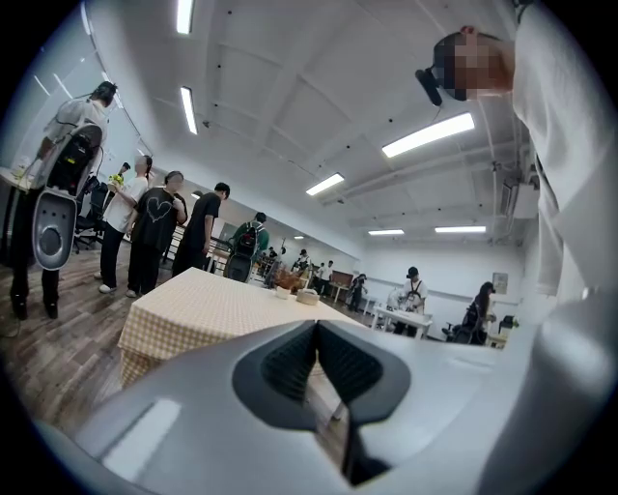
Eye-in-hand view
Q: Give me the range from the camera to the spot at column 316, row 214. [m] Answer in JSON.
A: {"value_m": 4.822}
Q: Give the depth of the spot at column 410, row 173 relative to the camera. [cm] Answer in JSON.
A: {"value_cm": 246.0}
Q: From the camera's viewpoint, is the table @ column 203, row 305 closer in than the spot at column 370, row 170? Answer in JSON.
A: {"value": true}
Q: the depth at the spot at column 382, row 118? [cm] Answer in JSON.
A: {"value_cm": 179.0}
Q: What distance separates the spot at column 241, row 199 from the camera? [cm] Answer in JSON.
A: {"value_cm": 361.4}
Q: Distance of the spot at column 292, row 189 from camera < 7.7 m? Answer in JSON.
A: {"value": true}
